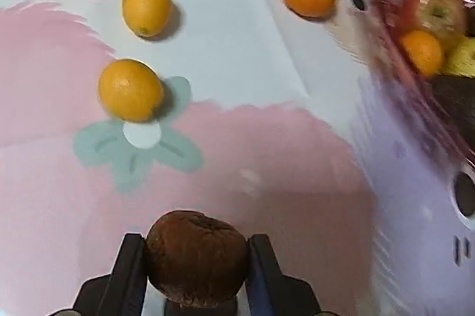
Which side of the image centre has room free of the yellow fruit located at (128, 89), right or left?
right

Would pushing the red apple located at (435, 10) toward the yellow fruit located at (128, 89) send it rightward in this image?
no

To slide the red apple located at (435, 10) away from the centre of the photo, which side of it should I push, left or right?
left

